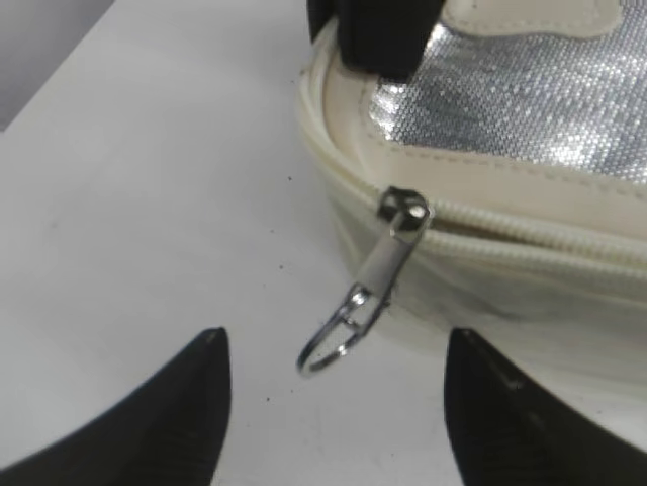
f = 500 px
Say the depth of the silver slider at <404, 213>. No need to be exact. ~0.10 meters
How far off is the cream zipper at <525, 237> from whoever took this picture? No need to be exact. ~0.10 meters
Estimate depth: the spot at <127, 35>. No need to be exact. ~0.37 meters
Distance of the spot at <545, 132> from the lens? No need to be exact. ~0.11 meters
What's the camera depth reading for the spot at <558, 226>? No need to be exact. ~0.10 meters
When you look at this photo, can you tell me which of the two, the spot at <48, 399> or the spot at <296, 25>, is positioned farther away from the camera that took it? the spot at <296, 25>
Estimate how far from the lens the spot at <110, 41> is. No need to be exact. ~0.37 meters
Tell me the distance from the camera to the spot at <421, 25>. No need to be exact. ~0.12 meters
